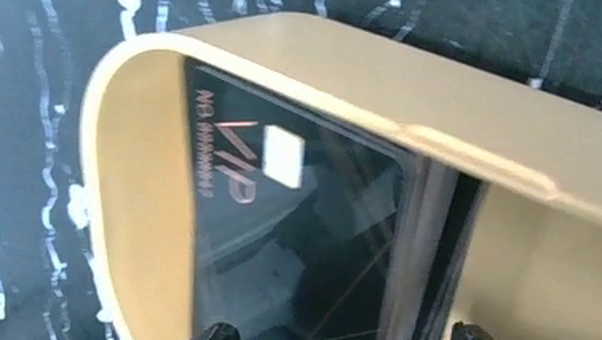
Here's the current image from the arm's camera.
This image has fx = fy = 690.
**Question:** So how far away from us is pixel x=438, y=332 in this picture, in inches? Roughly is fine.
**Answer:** 6 in.

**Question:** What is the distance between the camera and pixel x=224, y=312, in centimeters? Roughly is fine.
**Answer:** 17 cm.

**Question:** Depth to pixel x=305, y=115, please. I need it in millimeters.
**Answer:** 127 mm.

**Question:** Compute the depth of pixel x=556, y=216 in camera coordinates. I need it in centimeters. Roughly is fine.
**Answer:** 13 cm.

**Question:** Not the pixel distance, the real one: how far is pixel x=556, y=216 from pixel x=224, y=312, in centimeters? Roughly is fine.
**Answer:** 8 cm.

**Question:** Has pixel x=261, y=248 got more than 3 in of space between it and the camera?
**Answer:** Yes.

